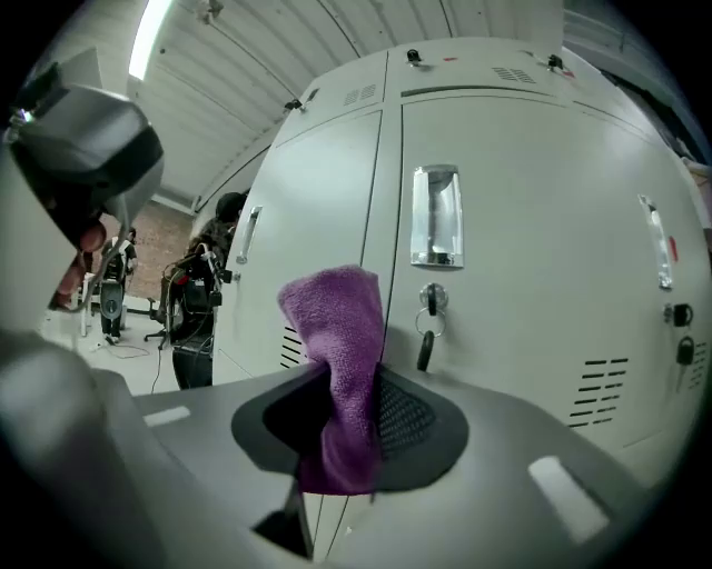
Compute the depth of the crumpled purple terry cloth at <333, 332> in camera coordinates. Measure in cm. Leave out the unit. 8.5
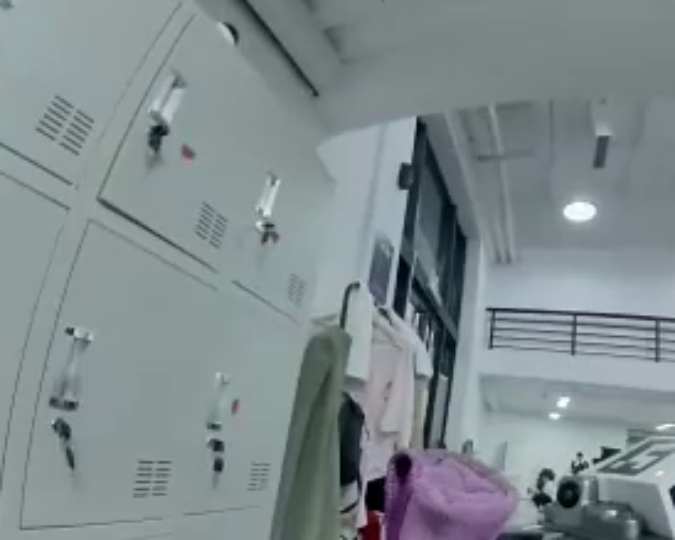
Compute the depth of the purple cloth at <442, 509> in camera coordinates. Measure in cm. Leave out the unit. 12.6
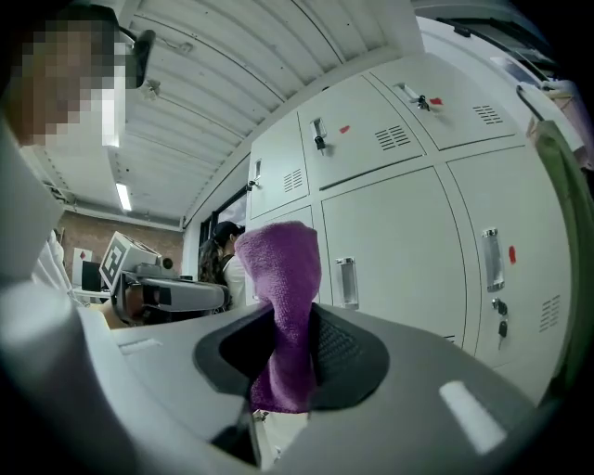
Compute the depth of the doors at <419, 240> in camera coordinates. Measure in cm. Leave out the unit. 20.8
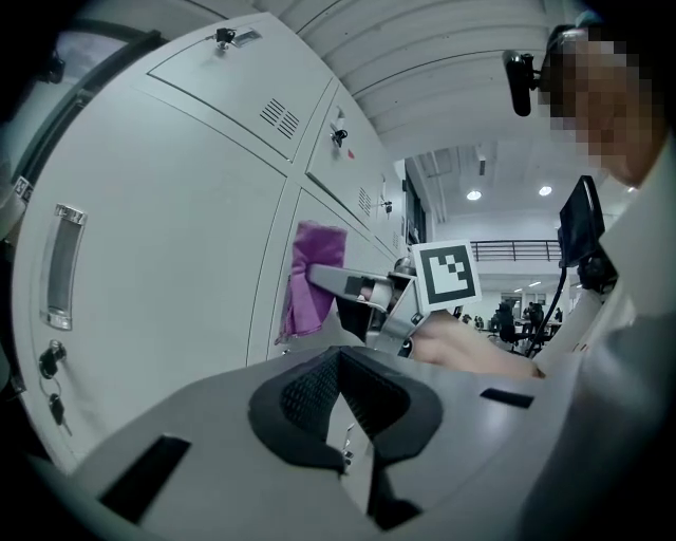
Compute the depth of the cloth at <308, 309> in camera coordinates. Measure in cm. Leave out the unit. 18.9
